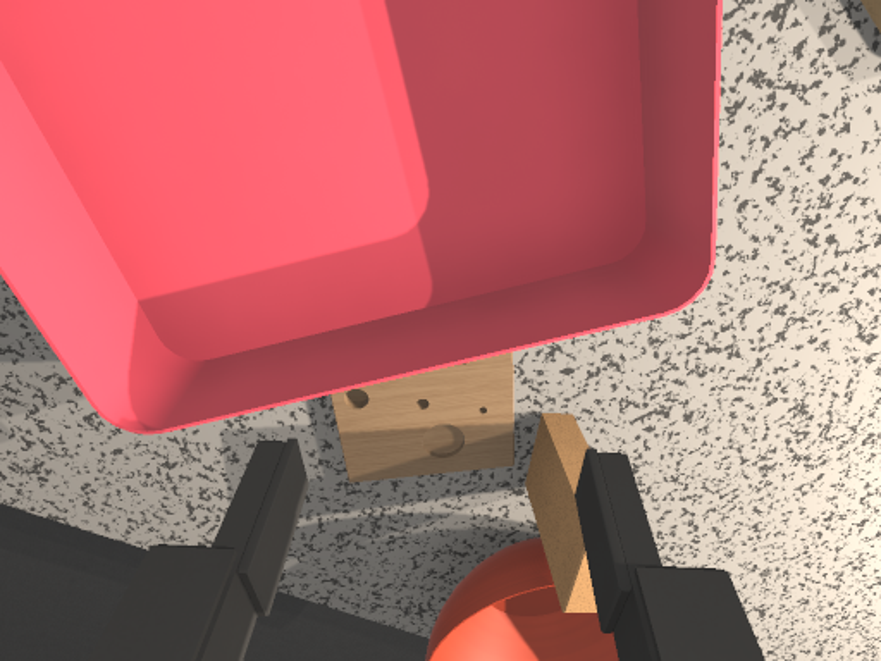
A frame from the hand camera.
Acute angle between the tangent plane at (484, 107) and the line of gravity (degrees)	90
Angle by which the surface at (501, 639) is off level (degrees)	43
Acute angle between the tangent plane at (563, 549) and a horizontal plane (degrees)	90
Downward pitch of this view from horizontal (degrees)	62
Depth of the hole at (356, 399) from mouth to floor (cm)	0.6
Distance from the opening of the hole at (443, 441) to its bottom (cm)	0.3
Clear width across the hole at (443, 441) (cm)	2.3
